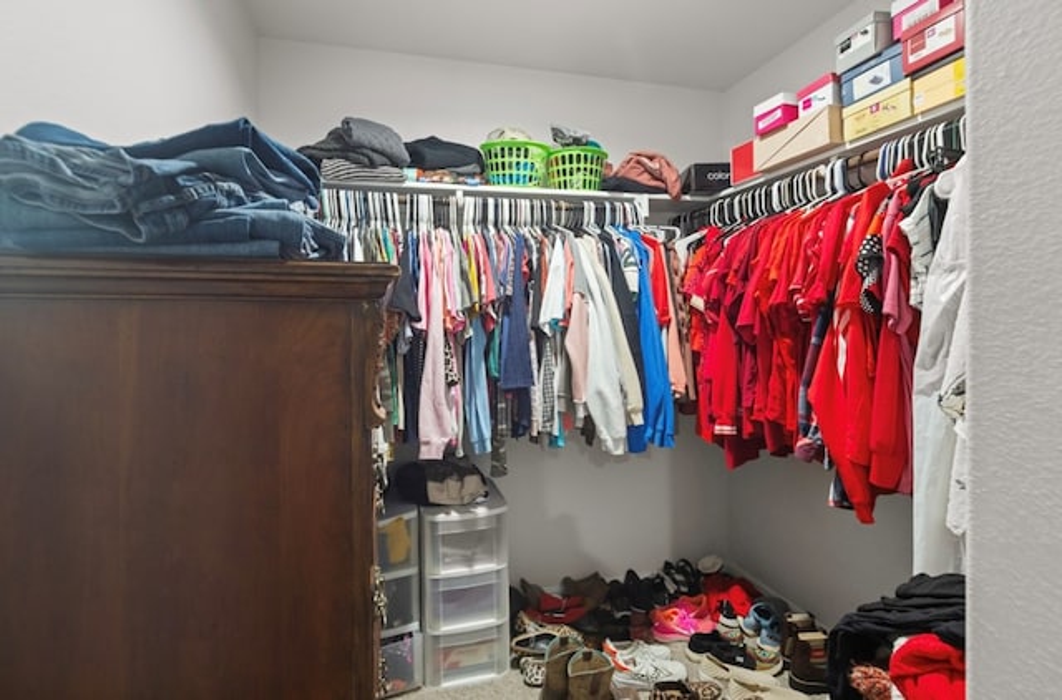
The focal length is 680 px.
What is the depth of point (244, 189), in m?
0.97
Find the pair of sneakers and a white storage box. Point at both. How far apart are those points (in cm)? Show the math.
Pair of sneakers: pixel (641, 665), depth: about 205.5 cm
White storage box: pixel (467, 601), depth: about 207.1 cm
Offset across the image: about 55.7 cm
Depth offset = 207.1 - 205.5 = 1.6 cm
Total distance = sqrt(offset across the image^2 + depth offset^2) = sqrt(55.7^2 + 1.6^2) = 55.7 cm
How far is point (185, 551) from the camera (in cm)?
89.2
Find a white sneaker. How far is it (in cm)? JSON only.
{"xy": [647, 674], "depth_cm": 201.9}
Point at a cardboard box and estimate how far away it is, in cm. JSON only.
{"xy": [800, 140], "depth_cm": 189.6}
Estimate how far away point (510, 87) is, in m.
2.48
